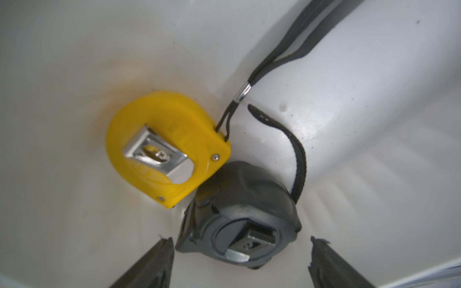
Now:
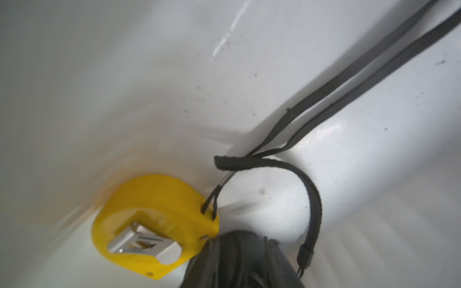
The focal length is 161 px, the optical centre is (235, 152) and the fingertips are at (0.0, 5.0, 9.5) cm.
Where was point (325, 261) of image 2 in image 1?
[320, 205]
